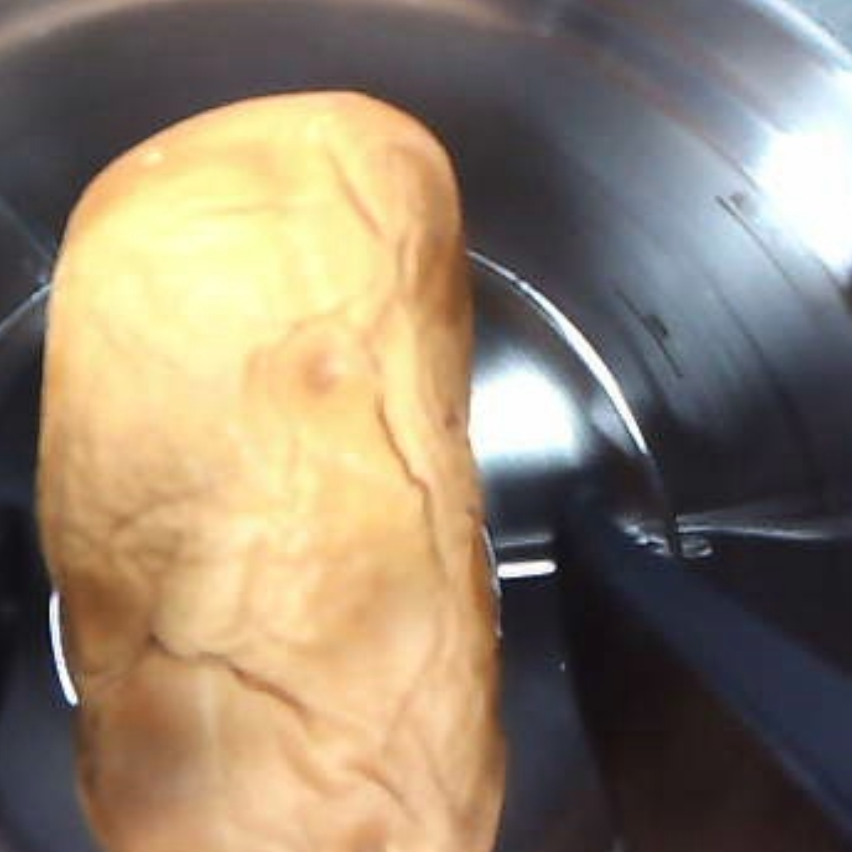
Describe the move, relative to the hand, that would put the fingertips at the orange-brown potato.
You'd move 3 millimetres to the left, 22 millimetres up and 22 millimetres back.
